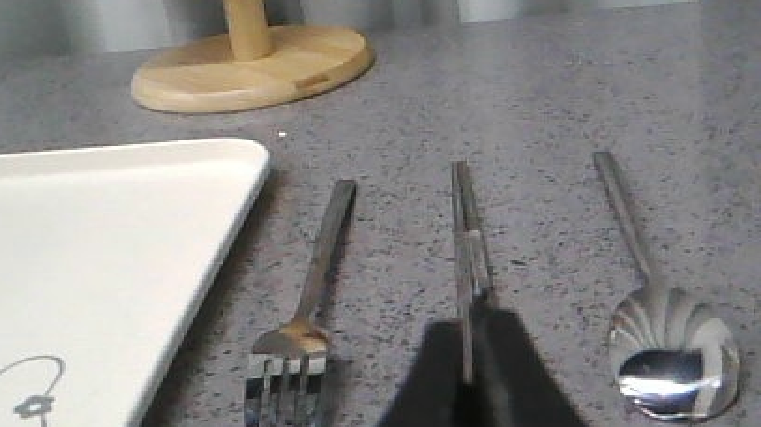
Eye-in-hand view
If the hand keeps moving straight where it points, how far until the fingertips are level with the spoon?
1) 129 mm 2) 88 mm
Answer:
1
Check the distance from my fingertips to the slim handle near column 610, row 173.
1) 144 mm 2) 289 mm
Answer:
2
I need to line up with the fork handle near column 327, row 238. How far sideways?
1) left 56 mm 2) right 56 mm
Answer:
1
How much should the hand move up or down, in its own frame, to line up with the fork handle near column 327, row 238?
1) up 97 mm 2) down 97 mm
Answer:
2
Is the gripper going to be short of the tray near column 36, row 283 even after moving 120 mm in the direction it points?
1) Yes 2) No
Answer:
1
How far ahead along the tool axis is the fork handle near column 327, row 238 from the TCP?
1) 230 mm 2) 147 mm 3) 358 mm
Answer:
1
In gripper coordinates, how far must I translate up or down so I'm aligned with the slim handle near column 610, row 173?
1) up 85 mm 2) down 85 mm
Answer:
2
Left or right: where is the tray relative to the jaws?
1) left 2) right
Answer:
1
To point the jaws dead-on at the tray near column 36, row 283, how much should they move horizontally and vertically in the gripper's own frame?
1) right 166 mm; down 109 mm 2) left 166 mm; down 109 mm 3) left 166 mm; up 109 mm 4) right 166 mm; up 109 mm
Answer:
2
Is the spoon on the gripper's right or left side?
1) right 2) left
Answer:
1
